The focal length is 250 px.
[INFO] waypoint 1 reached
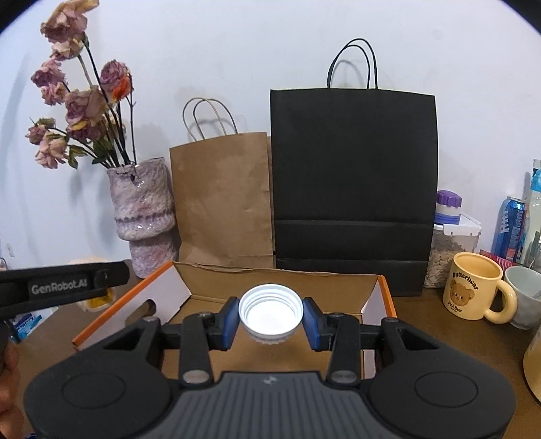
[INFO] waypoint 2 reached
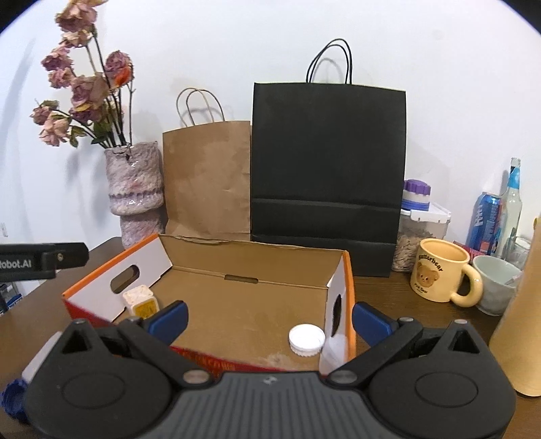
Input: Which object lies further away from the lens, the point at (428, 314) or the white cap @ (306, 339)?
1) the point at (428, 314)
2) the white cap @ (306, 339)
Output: 1
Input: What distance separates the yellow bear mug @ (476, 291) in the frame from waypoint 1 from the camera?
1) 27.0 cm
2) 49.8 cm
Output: 1
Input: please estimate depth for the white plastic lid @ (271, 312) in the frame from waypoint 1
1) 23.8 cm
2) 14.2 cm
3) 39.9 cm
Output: 2
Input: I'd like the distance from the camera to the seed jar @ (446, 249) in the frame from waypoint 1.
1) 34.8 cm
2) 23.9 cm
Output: 1
